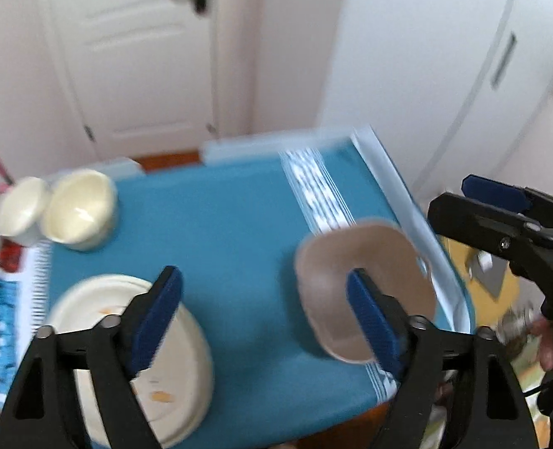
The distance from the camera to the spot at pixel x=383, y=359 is 74 mm.
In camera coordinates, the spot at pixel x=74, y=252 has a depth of 280 mm.
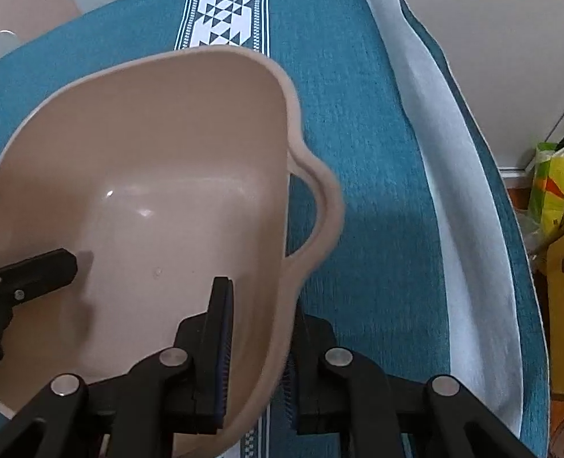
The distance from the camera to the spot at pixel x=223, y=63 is 132 mm.
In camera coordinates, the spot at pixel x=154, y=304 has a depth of 154 mm.
